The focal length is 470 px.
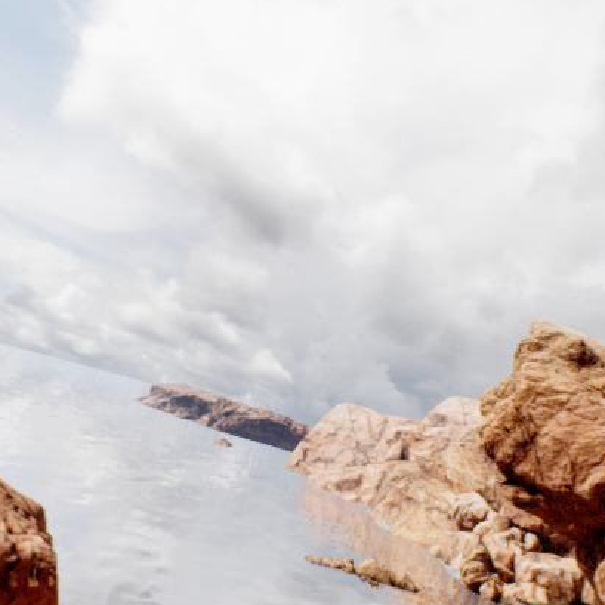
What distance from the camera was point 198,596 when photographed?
149ft

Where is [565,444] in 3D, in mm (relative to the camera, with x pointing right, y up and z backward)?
(27880, -15426, -49985)

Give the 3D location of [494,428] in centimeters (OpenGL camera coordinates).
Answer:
(2369, -1594, -5806)

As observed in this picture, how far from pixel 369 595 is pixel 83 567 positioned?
36774 mm

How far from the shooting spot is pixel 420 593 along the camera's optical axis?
66.1 m

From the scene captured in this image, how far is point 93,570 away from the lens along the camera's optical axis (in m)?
44.5

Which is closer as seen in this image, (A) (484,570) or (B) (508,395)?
(B) (508,395)

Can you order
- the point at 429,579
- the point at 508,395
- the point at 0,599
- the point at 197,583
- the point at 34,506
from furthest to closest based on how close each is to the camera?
the point at 429,579
the point at 508,395
the point at 197,583
the point at 34,506
the point at 0,599

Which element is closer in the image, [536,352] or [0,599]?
[0,599]

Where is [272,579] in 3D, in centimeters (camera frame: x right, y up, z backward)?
(-373, -3499, -5554)

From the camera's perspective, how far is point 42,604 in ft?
36.6

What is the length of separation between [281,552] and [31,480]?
39349 millimetres

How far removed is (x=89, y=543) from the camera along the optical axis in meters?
50.6

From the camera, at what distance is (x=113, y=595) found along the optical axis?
4068 cm

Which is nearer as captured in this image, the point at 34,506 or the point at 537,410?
the point at 34,506

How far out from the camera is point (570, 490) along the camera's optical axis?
4830 centimetres

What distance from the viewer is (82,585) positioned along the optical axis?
4093 centimetres

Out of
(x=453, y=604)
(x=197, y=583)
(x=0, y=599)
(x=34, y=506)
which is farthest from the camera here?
(x=453, y=604)

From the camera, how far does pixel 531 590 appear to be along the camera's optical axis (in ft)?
241

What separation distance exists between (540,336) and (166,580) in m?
57.8

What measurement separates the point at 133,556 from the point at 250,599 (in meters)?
14.3

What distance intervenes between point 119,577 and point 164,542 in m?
13.5

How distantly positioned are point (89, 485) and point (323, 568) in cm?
3944
